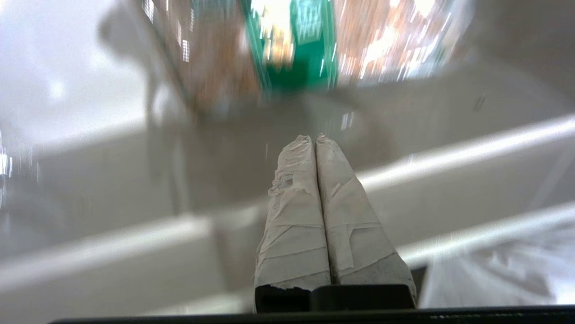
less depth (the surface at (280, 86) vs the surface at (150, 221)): the surface at (150, 221)
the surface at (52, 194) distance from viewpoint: 25 cm
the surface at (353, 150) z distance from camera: 22 cm
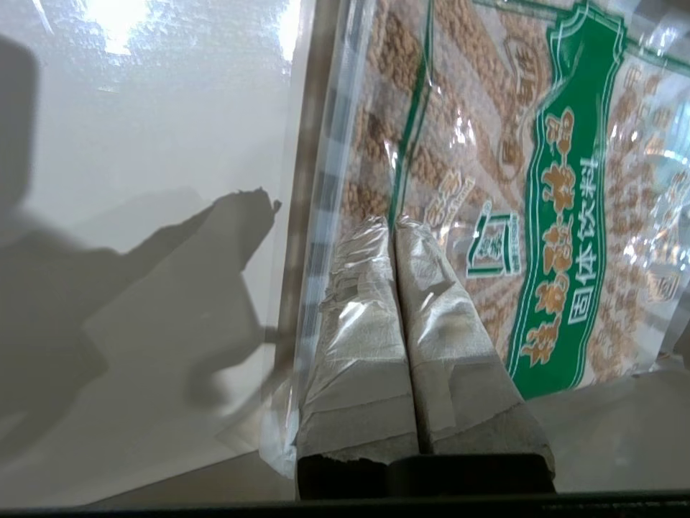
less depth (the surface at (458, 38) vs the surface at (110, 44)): the surface at (110, 44)
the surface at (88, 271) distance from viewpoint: 15 cm
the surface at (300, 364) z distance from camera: 19 cm
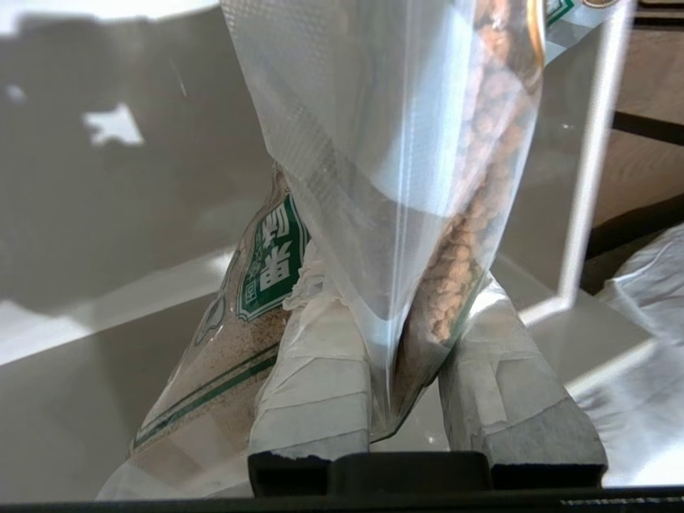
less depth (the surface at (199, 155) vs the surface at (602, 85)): the surface at (602, 85)
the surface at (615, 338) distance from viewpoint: 31 cm
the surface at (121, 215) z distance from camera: 30 cm
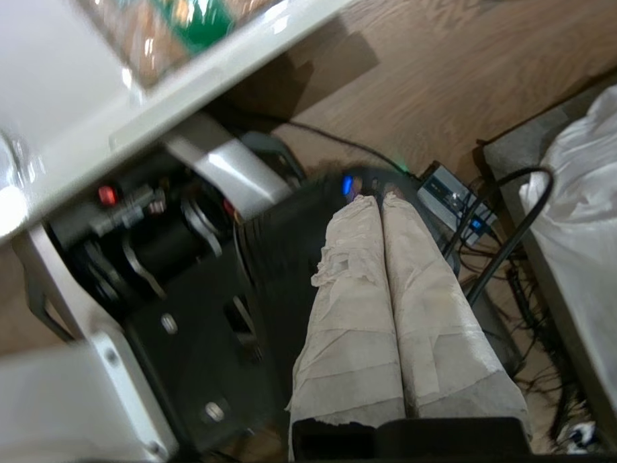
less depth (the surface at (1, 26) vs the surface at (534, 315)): the surface at (1, 26)
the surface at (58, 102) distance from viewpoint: 56 cm
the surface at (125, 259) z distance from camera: 82 cm
